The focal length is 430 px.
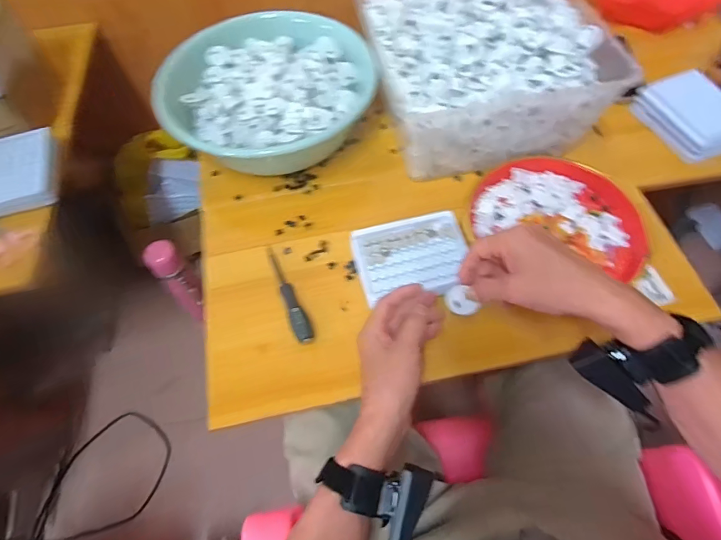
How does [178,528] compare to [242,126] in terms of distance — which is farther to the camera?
[178,528]

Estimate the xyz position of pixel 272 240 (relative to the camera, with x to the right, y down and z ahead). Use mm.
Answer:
(-116, -40, 566)

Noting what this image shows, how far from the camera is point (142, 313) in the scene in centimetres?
100.1

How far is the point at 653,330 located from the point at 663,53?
1.982 ft

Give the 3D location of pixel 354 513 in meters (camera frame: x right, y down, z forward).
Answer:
(-0.005, 0.202, 0.368)

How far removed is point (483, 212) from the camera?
1.879 feet

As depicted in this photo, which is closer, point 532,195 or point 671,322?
point 671,322

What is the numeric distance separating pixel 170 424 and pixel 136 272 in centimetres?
37.1

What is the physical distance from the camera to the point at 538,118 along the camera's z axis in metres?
0.53

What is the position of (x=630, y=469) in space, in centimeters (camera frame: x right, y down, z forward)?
(29.9, 22.1, 48.8)

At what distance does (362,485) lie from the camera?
377 millimetres

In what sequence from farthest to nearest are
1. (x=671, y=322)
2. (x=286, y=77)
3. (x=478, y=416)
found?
(x=478, y=416)
(x=286, y=77)
(x=671, y=322)

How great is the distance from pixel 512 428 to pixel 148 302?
0.84m

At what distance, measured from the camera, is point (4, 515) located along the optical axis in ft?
2.33

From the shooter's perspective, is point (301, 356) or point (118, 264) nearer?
point (301, 356)

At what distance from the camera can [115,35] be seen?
82.6cm

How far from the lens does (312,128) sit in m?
0.58

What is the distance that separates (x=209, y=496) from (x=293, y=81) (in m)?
0.79

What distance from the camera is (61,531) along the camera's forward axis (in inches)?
30.45

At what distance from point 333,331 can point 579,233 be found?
0.34 m

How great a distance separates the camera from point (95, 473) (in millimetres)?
836

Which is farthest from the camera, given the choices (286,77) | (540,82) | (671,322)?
(286,77)

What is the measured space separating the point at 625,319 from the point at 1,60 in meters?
0.88
